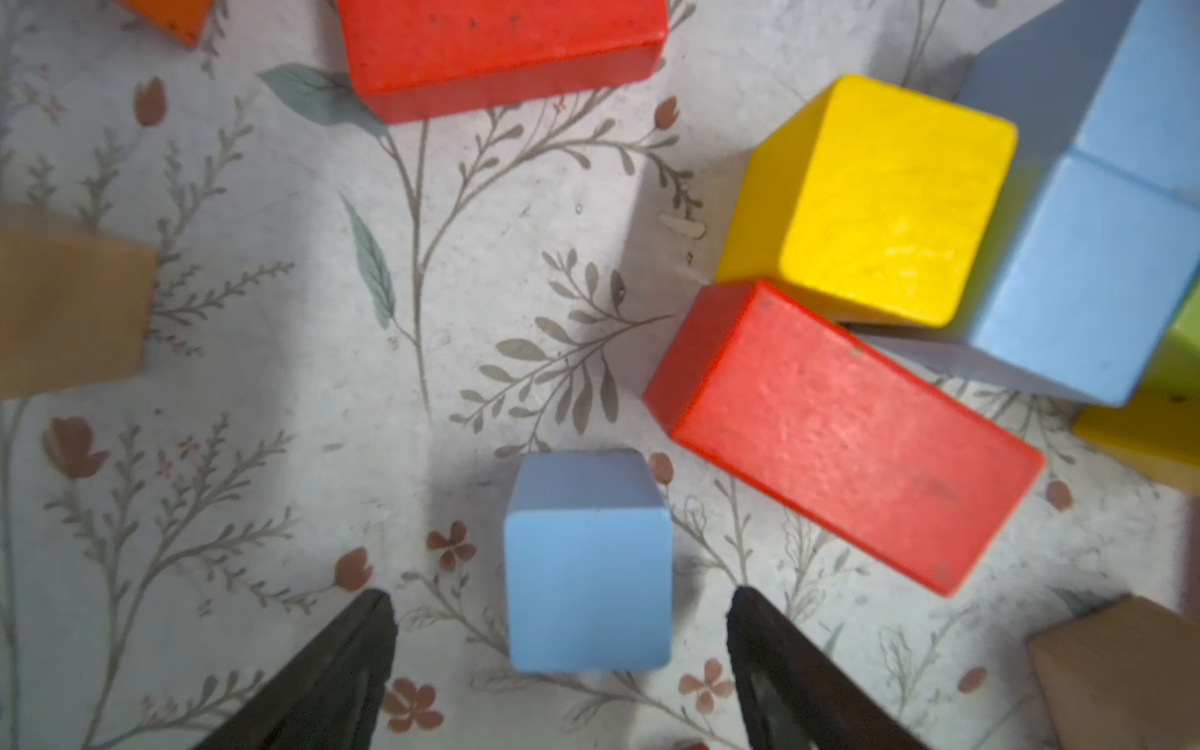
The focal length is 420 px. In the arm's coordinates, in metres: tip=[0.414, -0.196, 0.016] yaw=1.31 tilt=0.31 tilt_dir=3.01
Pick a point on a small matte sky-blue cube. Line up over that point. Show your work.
Small matte sky-blue cube: at (587, 571)
Going straight down, the gripper lands at: (570, 608)
Offset right in the picture ≈ 0.003 m
Offset up in the picture ≈ 0.019 m
Picture right, in the arm's axes = (cos(yaw), sin(yaw)) = (cos(1.31), sin(1.31)) = (0.258, 0.966)
Picture up, in the arm's axes = (-sin(yaw), cos(yaw)) = (-0.966, 0.258)
Move = offset right × picture right + offset up × picture up = 0.003 × (0.258, 0.966) + 0.019 × (-0.966, 0.258) = (-0.018, 0.008) m
Goal = tip + move = (0.414, -0.196) + (-0.018, 0.008) = (0.396, -0.188) m
Length of the move = √((-0.018)² + 0.008²) = 0.01970 m
Lined up before moving (within 0.02 m)? 0.01970 < 0.02, so yes
